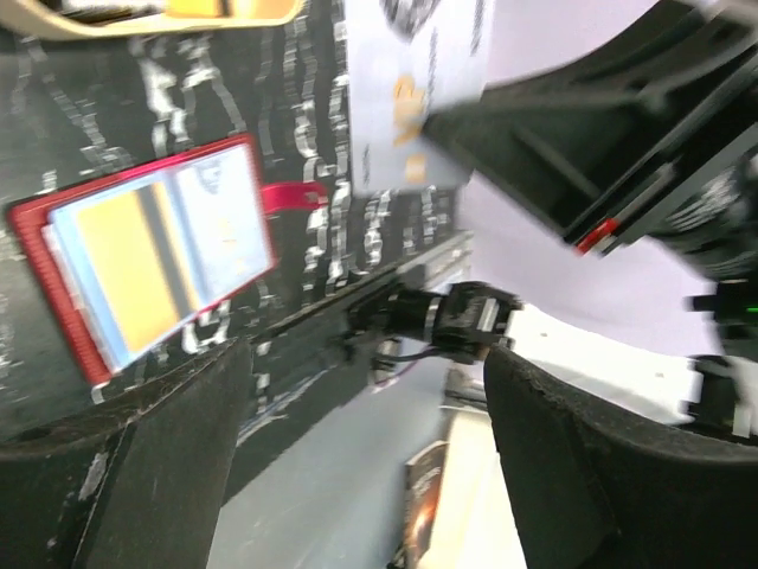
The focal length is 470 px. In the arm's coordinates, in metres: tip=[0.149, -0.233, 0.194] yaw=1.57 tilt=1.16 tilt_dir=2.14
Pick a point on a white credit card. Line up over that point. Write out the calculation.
White credit card: pixel (417, 52)
Spot straight below the gripper: (59, 270)
Offset right in the image ~ 0.054 m
Offset up in the image ~ 0.091 m
Image right, in the arm's axes = (cos(yaw), sin(yaw)) = (cos(1.57), sin(1.57)) = (0.001, 1.000)
Image up, in the arm's axes = (-sin(yaw), cos(yaw)) = (-1.000, 0.001)
Move = offset right * image right + offset up * image up = 0.054 * (0.001, 1.000) + 0.091 * (-1.000, 0.001) = (-0.091, 0.054) m
New position = tip + move = (0.149, -0.233) + (-0.091, 0.054) = (0.058, -0.179) m
Length of the move = sqrt((-0.091)**2 + 0.054**2) = 0.106 m
Lined up before moving (within 0.02 m)? 0.106 >= 0.02, so no
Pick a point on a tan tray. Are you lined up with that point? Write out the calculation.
Tan tray: pixel (21, 20)
Spot straight below the gripper: (59, 270)
Offset right in the image ~ 0.004 m
Offset up in the image ~ 0.106 m
Image right, in the arm's axes = (cos(yaw), sin(yaw)) = (cos(1.57), sin(1.57)) = (0.001, 1.000)
Image up, in the arm's axes = (-sin(yaw), cos(yaw)) = (-1.000, 0.001)
Move = offset right * image right + offset up * image up = 0.004 * (0.001, 1.000) + 0.106 * (-1.000, 0.001) = (-0.106, 0.004) m
New position = tip + move = (0.149, -0.233) + (-0.106, 0.004) = (0.043, -0.229) m
Length of the move = sqrt((-0.106)**2 + 0.004**2) = 0.106 m
Lined up (within 0.02 m)? 0.106 >= 0.02, so no
